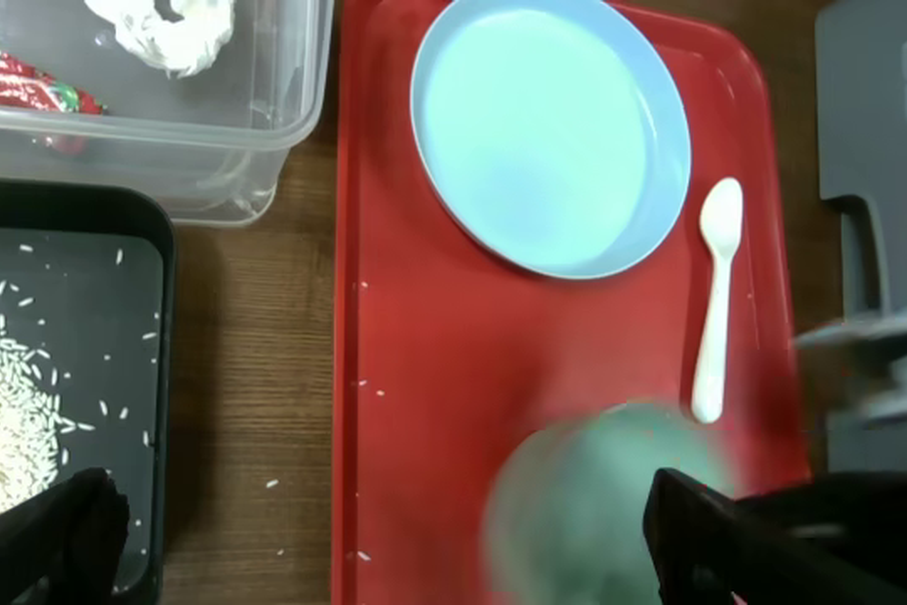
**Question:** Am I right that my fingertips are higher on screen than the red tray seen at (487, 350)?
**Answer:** No

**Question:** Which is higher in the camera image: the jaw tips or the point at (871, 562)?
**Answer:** The jaw tips

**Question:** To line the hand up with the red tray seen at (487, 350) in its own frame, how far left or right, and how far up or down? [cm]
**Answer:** Right: 5.8 centimetres, down: 8.6 centimetres

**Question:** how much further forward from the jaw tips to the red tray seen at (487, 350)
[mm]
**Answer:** About 193 millimetres

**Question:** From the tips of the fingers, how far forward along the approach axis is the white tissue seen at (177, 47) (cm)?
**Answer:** About 22.0 centimetres

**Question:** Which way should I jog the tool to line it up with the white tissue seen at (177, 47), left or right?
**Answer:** Left

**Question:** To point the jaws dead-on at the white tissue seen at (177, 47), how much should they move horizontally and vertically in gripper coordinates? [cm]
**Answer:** Left: 10.1 centimetres, up: 6.8 centimetres

